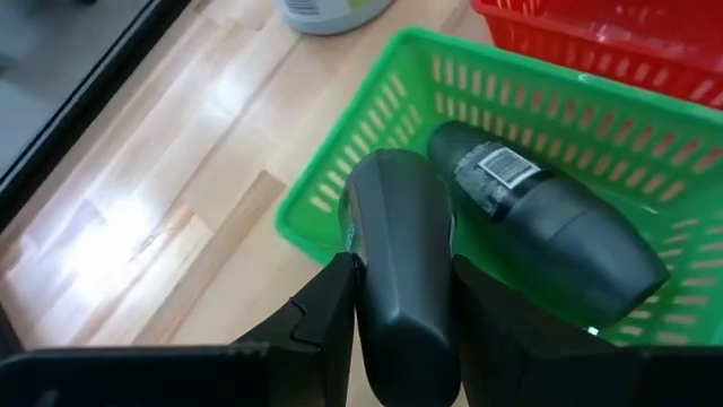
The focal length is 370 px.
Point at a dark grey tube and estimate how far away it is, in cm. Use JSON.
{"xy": [398, 244], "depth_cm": 9.4}
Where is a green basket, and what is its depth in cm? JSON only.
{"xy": [328, 185], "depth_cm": 17.0}
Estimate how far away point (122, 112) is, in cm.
30.8
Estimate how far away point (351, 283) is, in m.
0.089
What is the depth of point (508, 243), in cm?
15.0
